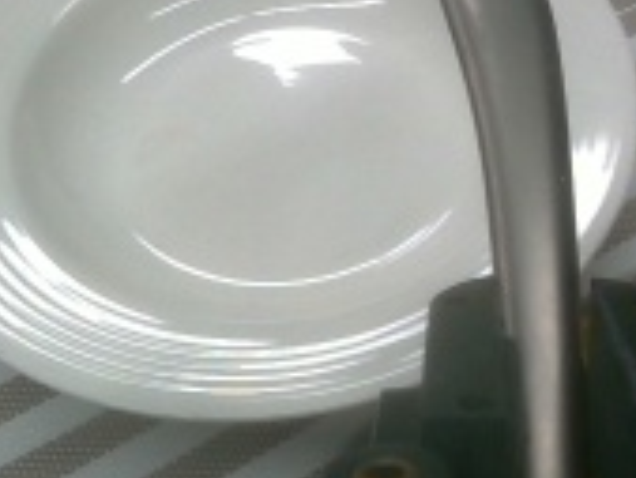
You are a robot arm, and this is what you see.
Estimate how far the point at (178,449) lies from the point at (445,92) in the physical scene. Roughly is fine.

About 14 centimeters

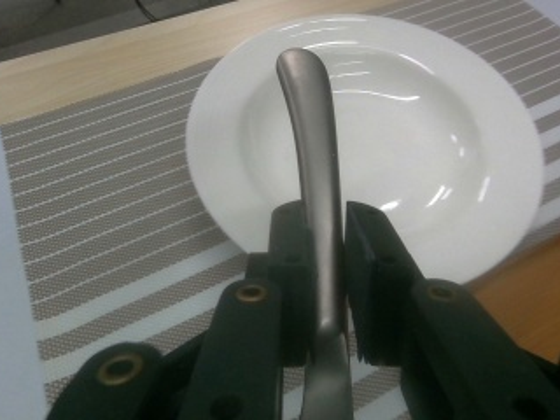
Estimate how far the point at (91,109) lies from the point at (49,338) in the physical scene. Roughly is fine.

About 16 centimeters

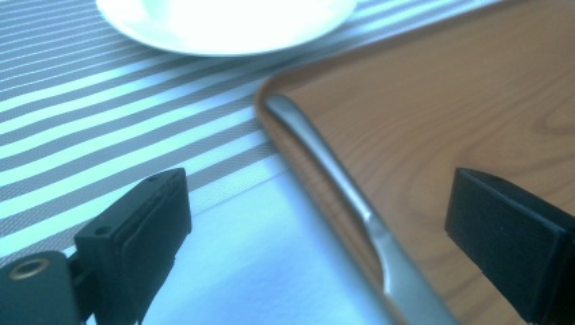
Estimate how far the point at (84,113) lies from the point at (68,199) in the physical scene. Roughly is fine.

About 7 centimeters

